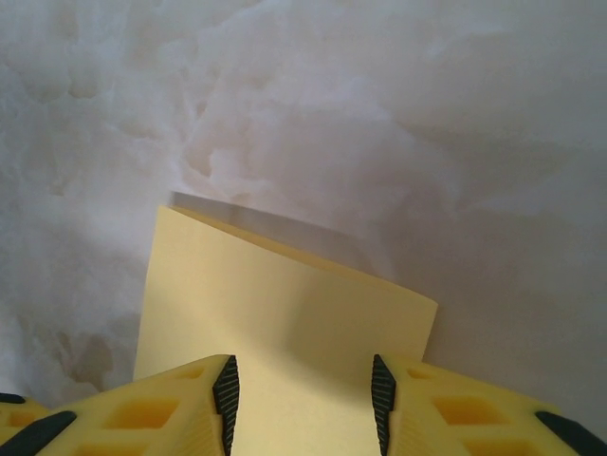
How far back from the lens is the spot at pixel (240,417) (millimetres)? 128 millimetres
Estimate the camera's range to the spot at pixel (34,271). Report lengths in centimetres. 18.3 centimetres
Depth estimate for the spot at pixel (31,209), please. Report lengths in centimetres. 18.1 centimetres
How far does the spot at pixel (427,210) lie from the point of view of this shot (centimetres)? 9.5 centimetres
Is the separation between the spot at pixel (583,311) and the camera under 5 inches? yes
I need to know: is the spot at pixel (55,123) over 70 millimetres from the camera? yes
